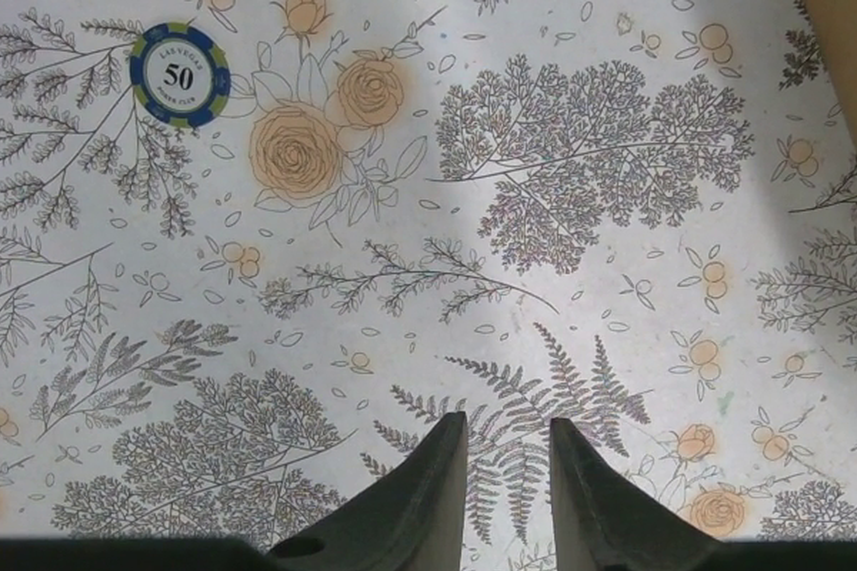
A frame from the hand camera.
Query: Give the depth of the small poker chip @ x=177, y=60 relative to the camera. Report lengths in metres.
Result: Close to 0.246 metres.
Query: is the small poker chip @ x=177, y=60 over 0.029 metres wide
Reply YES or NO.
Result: YES
